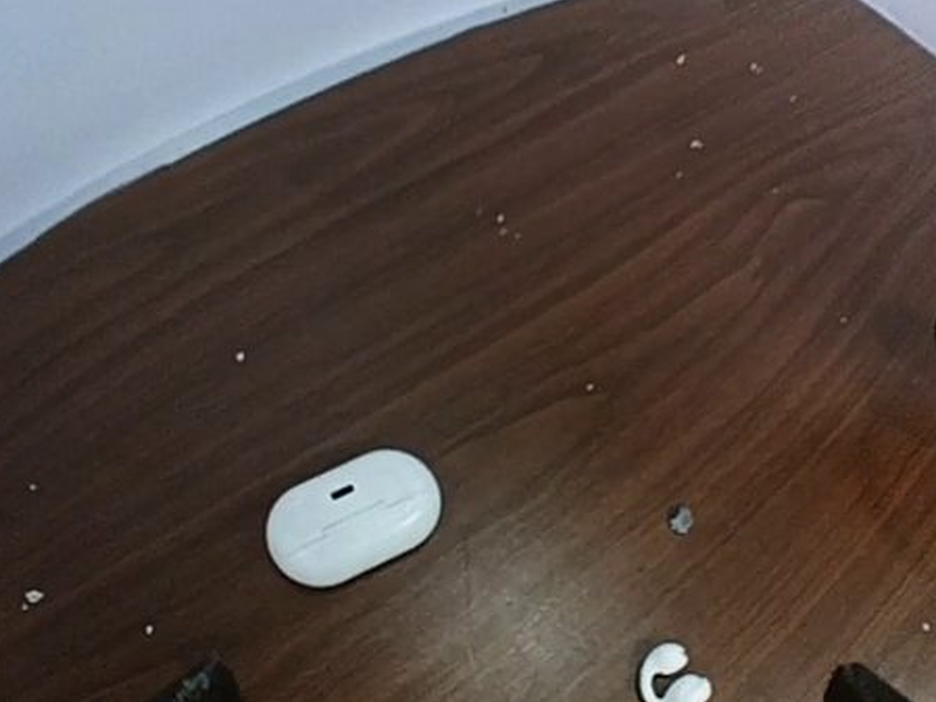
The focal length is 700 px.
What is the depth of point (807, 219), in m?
0.380
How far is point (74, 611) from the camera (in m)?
0.225
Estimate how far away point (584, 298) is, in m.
0.330
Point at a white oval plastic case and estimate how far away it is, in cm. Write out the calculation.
Pixel: (365, 511)
Edges: (330, 469), (376, 565)
Size in pixels = √((376 - 330)² + (565 - 469)²) = 106 px
Real size ≈ 3.9 cm
Distance = focal length × real size / size in pixels = 700 × 3.9 / 106 = 25.8 cm
